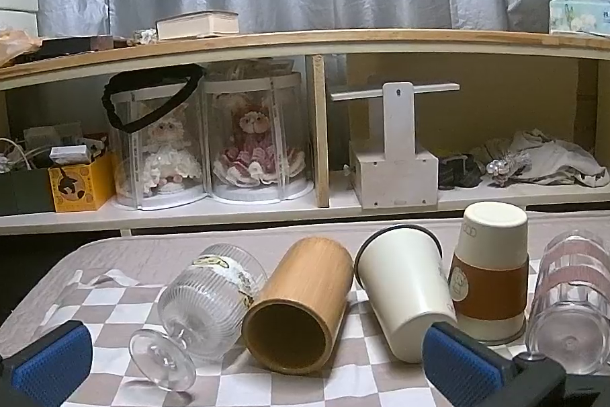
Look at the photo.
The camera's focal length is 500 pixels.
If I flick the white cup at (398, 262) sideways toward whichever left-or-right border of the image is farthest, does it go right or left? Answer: left
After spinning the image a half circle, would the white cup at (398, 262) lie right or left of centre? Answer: left
